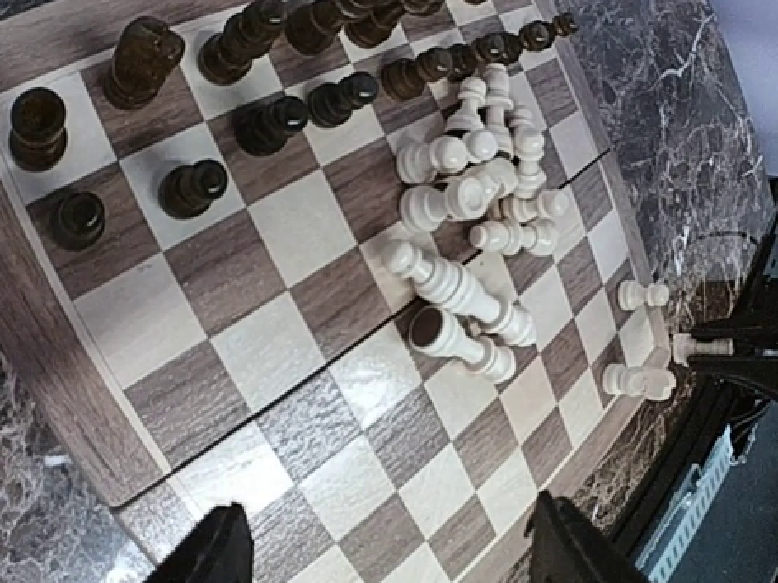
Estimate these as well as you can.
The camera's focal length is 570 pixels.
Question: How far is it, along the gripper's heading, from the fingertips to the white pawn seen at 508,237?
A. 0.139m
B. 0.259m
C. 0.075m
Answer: A.

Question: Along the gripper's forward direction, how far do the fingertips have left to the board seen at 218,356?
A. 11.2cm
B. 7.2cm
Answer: B.

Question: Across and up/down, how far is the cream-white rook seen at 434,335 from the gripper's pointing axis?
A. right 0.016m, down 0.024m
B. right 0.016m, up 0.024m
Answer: A.

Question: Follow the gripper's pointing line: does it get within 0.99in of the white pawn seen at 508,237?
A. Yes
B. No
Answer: B.

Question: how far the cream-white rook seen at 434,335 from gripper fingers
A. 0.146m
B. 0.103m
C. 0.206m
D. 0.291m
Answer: B.

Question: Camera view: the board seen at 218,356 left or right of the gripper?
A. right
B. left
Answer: B.

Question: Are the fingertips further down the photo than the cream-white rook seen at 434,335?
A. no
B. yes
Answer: B.

